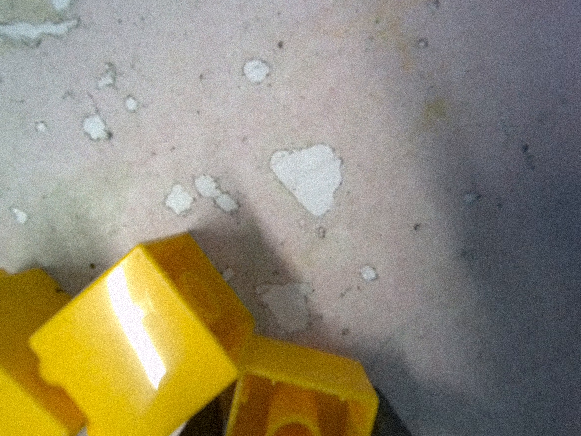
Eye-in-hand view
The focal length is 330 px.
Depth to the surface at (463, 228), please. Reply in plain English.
Roughly 0.098 meters.
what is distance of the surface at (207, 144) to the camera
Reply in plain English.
0.095 meters or so.
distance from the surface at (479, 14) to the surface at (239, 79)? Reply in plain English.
About 0.071 meters, straight-line.
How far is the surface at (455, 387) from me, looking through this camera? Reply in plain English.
0.100 meters or so.
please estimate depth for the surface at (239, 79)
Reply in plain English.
Estimated at 0.095 meters.
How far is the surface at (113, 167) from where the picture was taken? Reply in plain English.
Roughly 0.094 meters.
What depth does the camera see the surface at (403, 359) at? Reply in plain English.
The surface at (403, 359) sits about 0.099 meters away.
